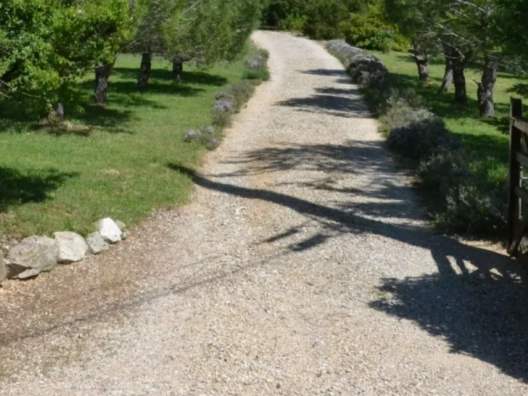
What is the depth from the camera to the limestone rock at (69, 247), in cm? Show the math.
Edge pixels: (56, 247), (88, 247)
True size across the line of sight ≈ 28.4 cm
Size in pixels = 88 - 56 = 32 px
Focal length ≈ 830 px
Distance from the camera = focal length × true size / size in pixels = 830 × 28.4 / 32 = 736.6 cm
